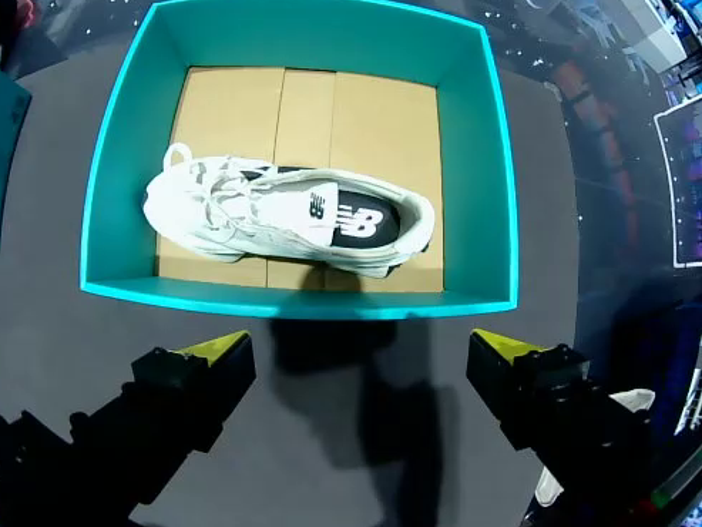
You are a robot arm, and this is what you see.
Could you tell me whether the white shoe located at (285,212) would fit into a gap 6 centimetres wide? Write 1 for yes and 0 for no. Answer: 0
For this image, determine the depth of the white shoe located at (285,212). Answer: About 24.4 centimetres.
